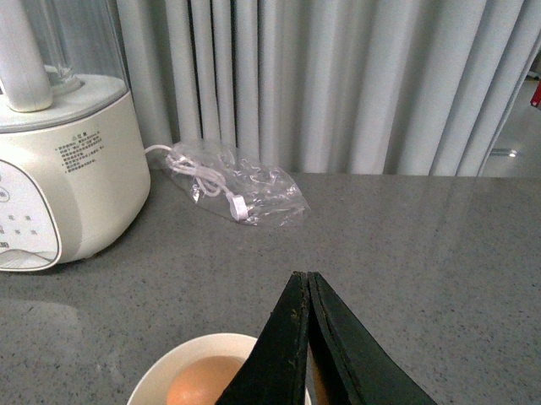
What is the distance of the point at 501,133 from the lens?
56.0 centimetres

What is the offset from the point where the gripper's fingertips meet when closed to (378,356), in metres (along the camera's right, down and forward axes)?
(0.013, 0.007, -0.035)

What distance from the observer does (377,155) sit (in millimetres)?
588

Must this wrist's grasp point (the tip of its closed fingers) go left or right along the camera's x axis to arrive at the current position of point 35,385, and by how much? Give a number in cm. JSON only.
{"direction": "left", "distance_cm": 19.6}

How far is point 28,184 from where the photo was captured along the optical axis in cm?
29.3

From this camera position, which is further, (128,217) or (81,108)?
(128,217)

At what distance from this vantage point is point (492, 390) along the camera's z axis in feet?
0.881

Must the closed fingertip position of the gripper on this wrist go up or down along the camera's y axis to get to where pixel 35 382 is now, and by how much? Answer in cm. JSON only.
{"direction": "down", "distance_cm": 12.0}

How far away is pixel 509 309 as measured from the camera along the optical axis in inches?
13.40

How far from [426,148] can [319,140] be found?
18.6cm

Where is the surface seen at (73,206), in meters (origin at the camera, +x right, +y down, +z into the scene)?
(-0.195, 0.000, 0.330)

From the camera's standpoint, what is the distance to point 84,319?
32.2cm

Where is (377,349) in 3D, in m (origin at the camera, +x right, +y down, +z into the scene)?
(0.021, 0.029, 0.067)

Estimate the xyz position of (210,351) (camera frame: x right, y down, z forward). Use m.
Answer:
(-0.046, 0.109, 0.252)

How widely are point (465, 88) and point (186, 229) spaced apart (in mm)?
471

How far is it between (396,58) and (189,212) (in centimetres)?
37.5

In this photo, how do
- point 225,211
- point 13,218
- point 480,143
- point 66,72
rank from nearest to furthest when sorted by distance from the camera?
point 13,218, point 66,72, point 225,211, point 480,143

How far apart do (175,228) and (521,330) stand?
15.80 inches

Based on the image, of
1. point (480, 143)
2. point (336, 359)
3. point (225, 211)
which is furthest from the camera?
point (480, 143)

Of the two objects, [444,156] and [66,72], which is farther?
[444,156]

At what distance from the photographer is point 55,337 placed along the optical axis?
1.001 feet

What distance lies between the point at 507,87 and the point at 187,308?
553 millimetres

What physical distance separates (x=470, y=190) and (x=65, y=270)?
0.598 m

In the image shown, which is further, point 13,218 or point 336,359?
point 13,218

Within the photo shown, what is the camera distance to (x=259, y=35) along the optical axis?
0.472 m

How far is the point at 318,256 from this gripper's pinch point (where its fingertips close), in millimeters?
313

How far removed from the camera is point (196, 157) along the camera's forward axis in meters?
0.540
